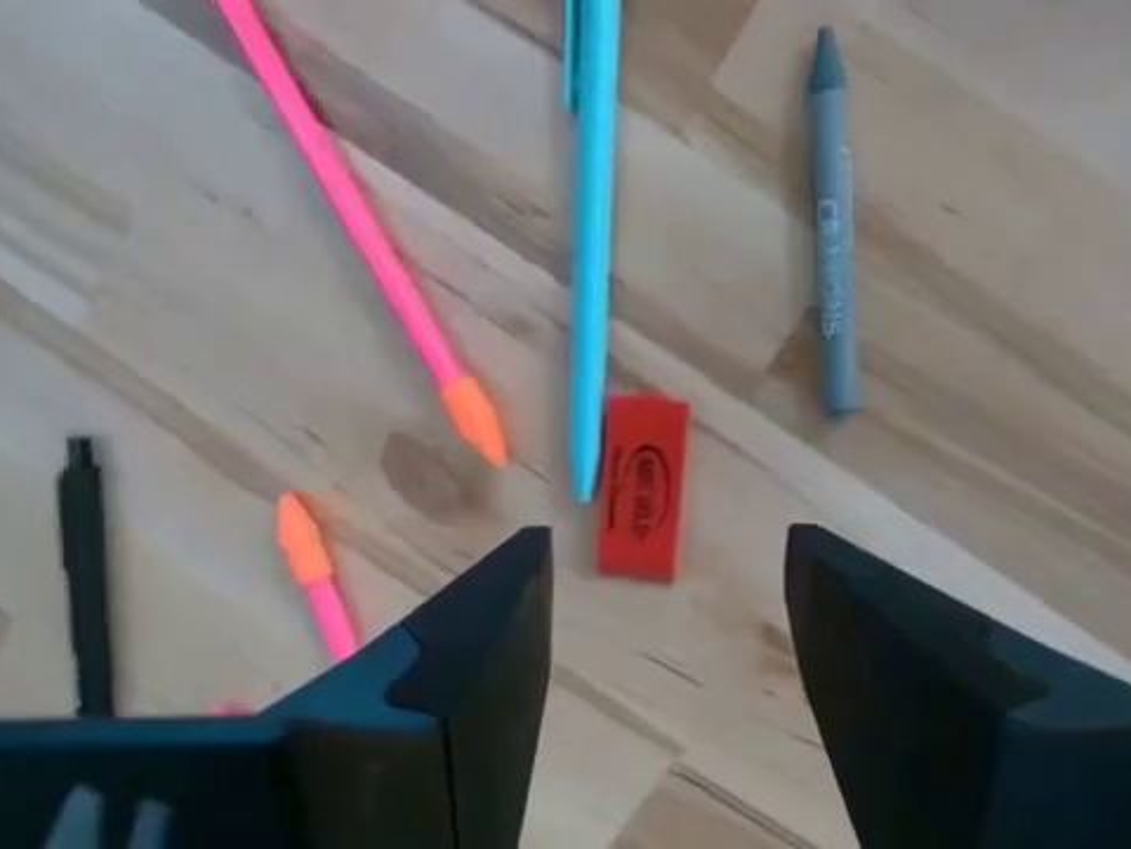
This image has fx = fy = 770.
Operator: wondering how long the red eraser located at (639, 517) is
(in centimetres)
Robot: about 5 cm
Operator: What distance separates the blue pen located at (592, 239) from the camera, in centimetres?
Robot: about 19 cm
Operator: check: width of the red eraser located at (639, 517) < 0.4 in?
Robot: no
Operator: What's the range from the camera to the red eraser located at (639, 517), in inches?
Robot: about 8 in
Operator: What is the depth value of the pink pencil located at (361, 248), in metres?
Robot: about 0.20 m
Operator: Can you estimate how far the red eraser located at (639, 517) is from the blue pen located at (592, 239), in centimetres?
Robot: about 7 cm
